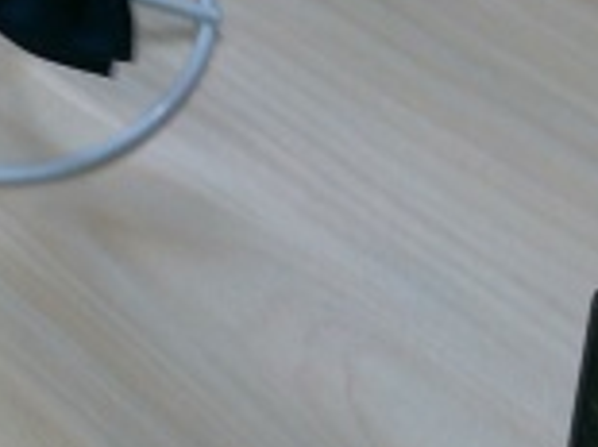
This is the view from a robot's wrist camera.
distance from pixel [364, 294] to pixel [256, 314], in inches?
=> 1.3 inches
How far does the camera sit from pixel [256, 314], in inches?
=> 9.7 inches
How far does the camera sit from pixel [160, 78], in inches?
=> 10.9 inches
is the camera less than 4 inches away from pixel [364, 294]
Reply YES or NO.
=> NO
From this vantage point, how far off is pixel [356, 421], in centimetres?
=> 23.7 centimetres
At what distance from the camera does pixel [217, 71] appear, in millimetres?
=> 280 millimetres
